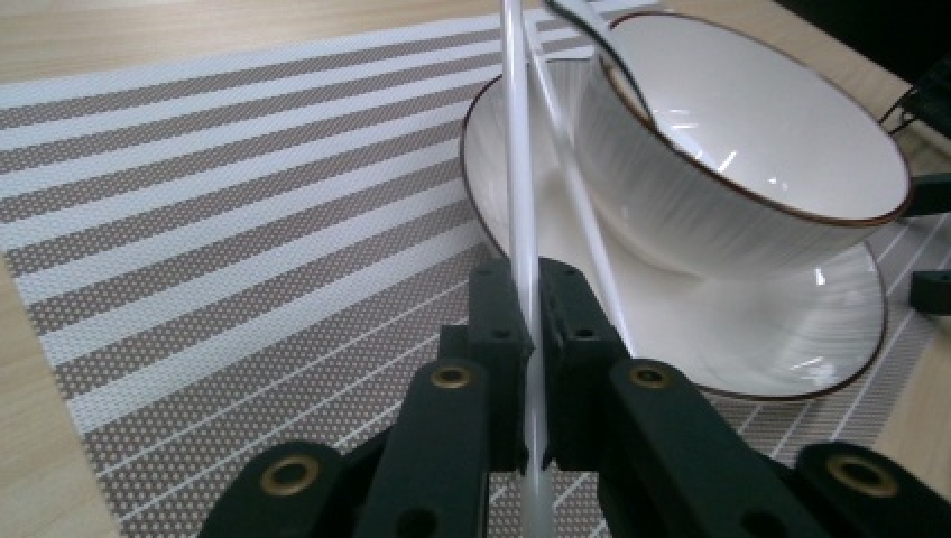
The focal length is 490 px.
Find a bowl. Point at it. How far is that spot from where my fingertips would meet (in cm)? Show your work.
Where the fingertips would meet: pixel (517, 301), depth ≈ 11.4 cm
Bowl: pixel (741, 189), depth ≈ 13.1 cm
Forward = object depth - fingertip depth = 13.1 - 11.4 = 1.7 cm
Right of the fingertips ≈ 6.2 cm
Down from the fingertips ≈ -2.9 cm
Straight-line distance = sqrt(forward^2 + right^2 + down^2) = sqrt(1.7^2 + 6.2^2 + (-2.9)^2) = 7.1 cm
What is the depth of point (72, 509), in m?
0.114
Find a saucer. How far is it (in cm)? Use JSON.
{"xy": [770, 339], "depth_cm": 19.1}
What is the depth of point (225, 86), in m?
0.214
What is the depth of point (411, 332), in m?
0.165
